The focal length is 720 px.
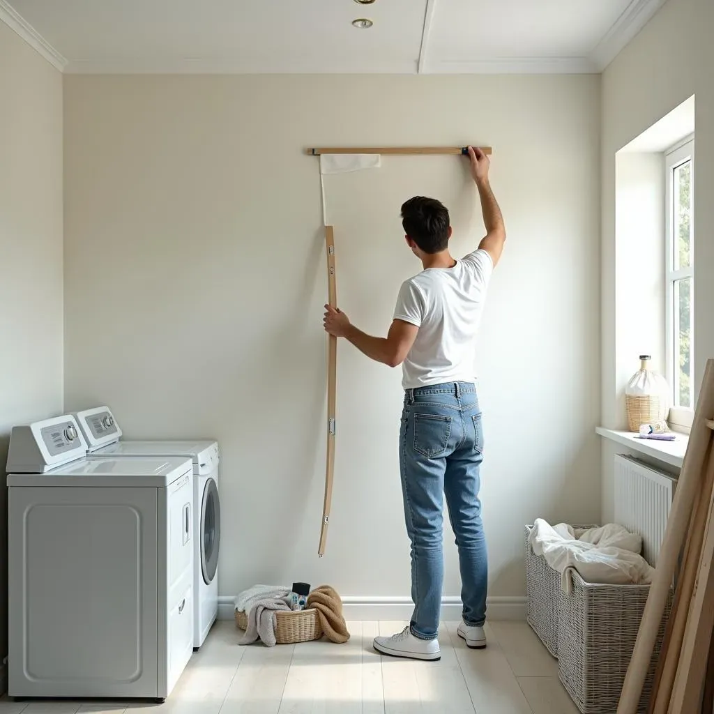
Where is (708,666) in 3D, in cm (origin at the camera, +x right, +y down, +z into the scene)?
(89, 78, 182)

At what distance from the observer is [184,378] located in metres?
3.05

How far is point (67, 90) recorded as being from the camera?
9.98 ft

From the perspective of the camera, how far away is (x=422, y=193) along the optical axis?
3.03 metres

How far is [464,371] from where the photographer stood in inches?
104

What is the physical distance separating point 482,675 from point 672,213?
6.17 feet

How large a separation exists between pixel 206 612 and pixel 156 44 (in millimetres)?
2227

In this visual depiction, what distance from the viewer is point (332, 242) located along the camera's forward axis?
117 inches

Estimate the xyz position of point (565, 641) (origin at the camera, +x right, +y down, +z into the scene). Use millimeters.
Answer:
(689, 943, 2398)

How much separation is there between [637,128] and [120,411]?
2.32 m

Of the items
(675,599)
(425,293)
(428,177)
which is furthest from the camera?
(428,177)

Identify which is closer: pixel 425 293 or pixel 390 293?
pixel 425 293

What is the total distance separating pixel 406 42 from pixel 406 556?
6.81ft

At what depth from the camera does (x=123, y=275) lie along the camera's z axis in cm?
305

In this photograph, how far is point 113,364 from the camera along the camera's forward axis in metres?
3.06

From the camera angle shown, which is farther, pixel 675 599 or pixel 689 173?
pixel 689 173

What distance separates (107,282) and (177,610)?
139 cm

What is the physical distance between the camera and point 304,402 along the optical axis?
10.0ft

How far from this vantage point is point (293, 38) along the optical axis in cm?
279

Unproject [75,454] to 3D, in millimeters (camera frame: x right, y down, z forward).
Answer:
(-983, 340, 2531)

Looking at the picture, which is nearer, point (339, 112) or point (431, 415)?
point (431, 415)

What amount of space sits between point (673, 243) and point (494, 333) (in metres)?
0.78

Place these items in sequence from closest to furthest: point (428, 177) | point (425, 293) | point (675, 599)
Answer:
point (675, 599), point (425, 293), point (428, 177)
